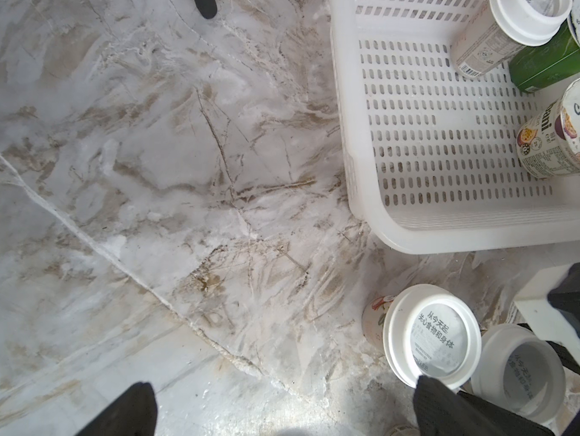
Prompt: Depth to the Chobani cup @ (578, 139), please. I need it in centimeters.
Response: About 26.4 cm.

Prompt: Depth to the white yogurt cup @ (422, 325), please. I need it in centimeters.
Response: About 20.5 cm.

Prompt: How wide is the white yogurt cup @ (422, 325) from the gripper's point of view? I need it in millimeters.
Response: About 68 mm.

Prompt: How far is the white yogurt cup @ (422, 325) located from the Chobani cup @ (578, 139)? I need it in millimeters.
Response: About 231 mm.

